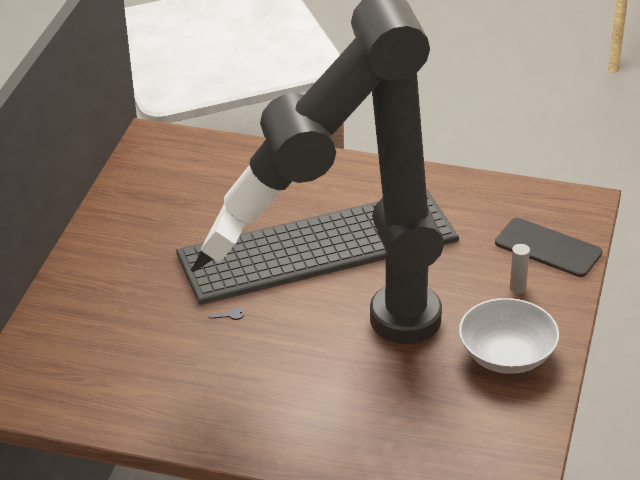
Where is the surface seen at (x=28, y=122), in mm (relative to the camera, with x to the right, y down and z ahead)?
(-438, -176, 2379)

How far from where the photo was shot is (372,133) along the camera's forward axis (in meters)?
3.844

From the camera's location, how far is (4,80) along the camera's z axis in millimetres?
4048

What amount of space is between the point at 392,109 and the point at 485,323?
16.63 inches

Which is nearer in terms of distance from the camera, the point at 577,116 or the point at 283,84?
the point at 283,84

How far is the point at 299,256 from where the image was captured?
8.204ft

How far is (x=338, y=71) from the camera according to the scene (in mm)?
2053

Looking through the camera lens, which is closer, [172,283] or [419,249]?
[419,249]

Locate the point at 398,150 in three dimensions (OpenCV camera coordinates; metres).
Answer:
(0.107, -0.122, 2.156)

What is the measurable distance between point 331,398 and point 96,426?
1.107 feet

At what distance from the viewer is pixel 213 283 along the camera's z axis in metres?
2.455

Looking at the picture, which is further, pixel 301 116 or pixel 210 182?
pixel 210 182

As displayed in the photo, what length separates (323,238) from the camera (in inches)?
99.75

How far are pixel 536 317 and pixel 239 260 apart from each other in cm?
47.7

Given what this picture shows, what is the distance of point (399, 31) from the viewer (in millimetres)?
2016

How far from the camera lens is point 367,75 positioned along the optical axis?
6.722 ft
